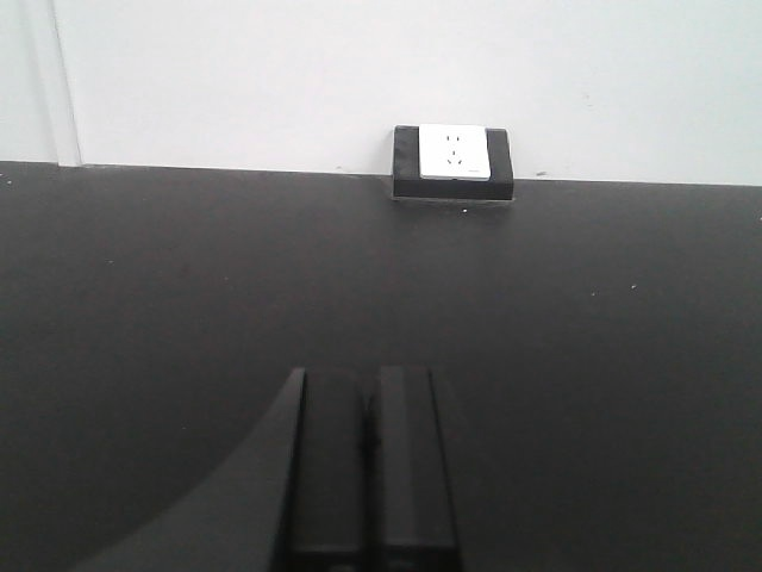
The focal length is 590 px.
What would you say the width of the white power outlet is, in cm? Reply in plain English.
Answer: In reality, the white power outlet is 8.6 cm wide.
